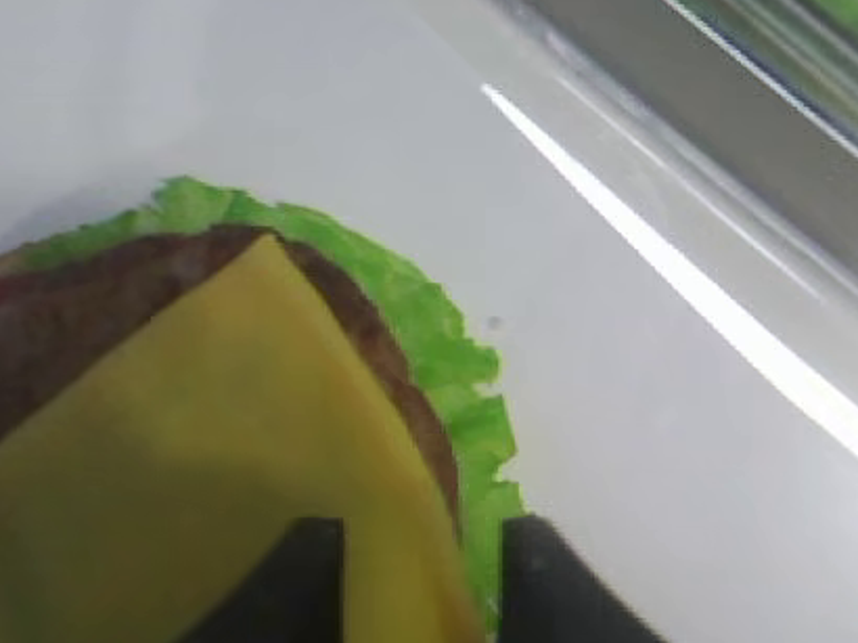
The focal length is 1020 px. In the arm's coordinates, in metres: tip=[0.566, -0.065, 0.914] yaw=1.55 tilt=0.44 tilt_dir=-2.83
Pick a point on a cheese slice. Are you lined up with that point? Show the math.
Cheese slice: pixel (114, 520)
Where the gripper would land: (452, 557)
Gap right in the image ~ -0.053 m
Gap up in the image ~ 0.005 m
Image right, in the arm's axes = (cos(yaw), sin(yaw)) = (cos(1.55), sin(1.55)) = (0.021, 1.000)
Image up, in the arm's axes = (-sin(yaw), cos(yaw)) = (-1.000, 0.021)
Move = gap right * image right + gap up * image up = -0.053 * (0.021, 1.000) + 0.005 * (-1.000, 0.021) = (-0.006, -0.053) m
New position = tip + move = (0.566, -0.065) + (-0.006, -0.053) = (0.560, -0.118) m
Length of the move = sqrt((-0.006)**2 + (-0.053)**2) = 0.053 m
Lined up (within 0.02 m)? 0.053 >= 0.02, so no
